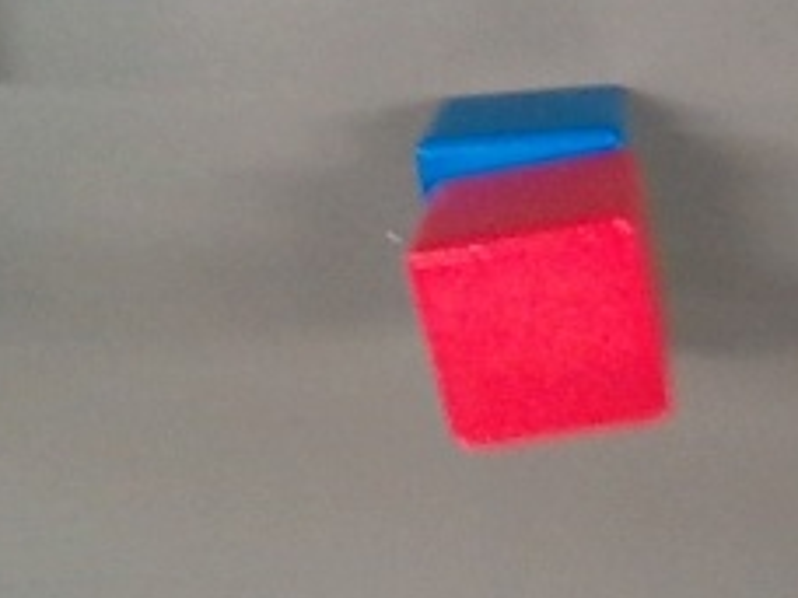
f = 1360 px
how wide the red block at (533, 257) is?
Answer: ~4.9 cm
